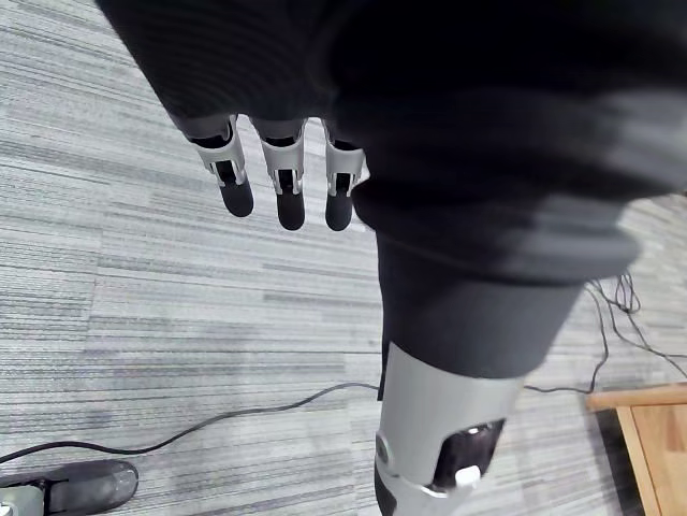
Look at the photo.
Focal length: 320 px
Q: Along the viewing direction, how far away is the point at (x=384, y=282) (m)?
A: 0.06 m
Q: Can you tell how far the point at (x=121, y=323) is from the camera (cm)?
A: 57 cm
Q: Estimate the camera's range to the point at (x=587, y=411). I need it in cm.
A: 102 cm
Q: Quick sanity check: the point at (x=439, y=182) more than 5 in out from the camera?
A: Nope
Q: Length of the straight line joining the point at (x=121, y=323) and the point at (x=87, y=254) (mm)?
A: 141 mm
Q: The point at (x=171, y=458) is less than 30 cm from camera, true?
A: Nope
